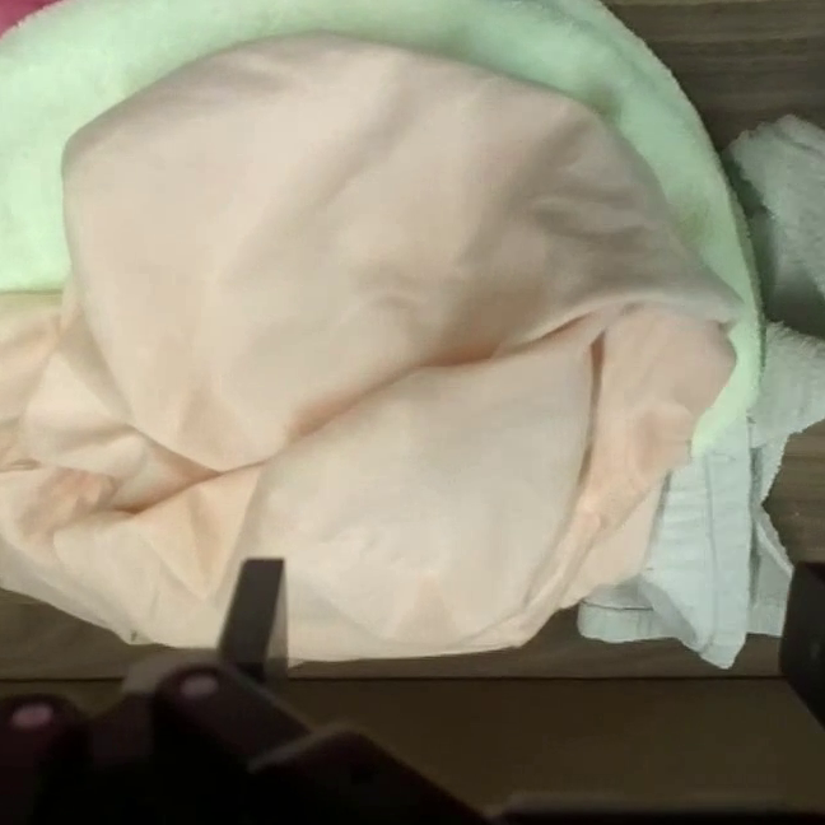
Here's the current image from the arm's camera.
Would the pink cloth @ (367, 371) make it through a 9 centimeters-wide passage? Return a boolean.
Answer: false
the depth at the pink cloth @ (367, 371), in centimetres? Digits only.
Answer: 26.1
